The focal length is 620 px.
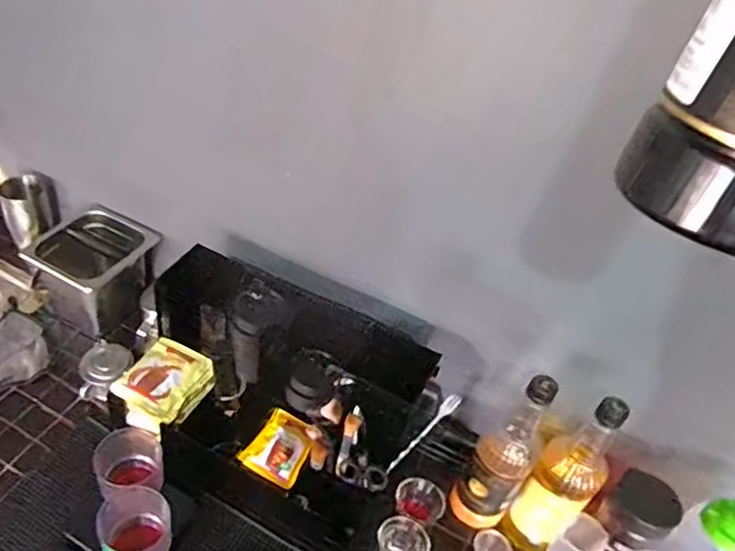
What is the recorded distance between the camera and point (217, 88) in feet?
3.020

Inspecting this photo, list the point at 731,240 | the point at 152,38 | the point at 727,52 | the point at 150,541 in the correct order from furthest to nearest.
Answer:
the point at 152,38 > the point at 150,541 > the point at 731,240 > the point at 727,52

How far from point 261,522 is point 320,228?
47.5cm

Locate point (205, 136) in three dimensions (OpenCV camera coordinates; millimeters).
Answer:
(-260, -221, 959)

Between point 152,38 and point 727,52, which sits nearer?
point 727,52

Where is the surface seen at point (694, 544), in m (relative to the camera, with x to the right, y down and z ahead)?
(0.355, 0.300, 0.735)

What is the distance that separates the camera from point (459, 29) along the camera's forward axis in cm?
69.1

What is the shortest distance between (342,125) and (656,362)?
1.750ft

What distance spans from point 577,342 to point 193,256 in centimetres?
52.0

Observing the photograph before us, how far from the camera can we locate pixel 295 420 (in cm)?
84.5

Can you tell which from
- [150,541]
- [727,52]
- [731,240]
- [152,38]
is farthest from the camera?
[152,38]

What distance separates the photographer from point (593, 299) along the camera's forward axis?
74.3cm

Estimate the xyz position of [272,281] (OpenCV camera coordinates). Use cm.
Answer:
(-13.4, 0.9, 83.7)

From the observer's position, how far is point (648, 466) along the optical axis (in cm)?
81.5

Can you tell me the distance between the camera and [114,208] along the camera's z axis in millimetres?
1024

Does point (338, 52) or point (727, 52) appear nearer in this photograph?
point (727, 52)

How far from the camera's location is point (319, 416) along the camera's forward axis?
2.384 ft

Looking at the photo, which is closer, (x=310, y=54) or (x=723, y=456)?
(x=723, y=456)

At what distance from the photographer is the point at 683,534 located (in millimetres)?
744

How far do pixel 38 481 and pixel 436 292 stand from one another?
61.9 cm

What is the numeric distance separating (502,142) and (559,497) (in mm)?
456

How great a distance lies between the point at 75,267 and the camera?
1030 mm

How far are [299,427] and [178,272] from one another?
0.938ft
